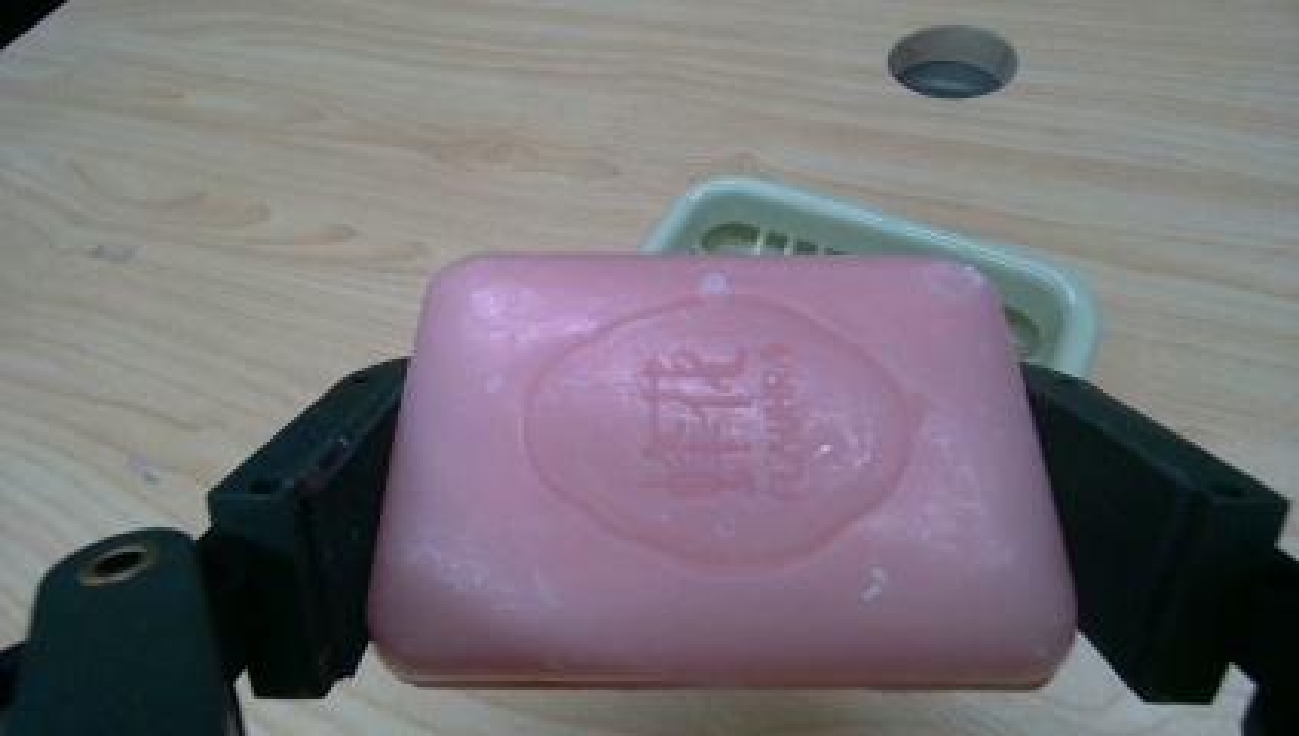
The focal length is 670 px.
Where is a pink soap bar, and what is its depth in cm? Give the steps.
Position in the image: (721, 467)
Opposite edges: (393, 470), (1043, 470)
Size in the image = 1043 - 393 = 650 px
Actual size: about 7.5 cm
Distance = focal length * actual size / size in the image = 670 * 7.5 / 650 = 7.7 cm
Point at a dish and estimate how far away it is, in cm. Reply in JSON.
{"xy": [1058, 299], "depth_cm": 17.0}
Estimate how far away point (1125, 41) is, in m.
0.26
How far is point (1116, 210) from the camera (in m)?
0.22
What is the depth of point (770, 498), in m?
0.07
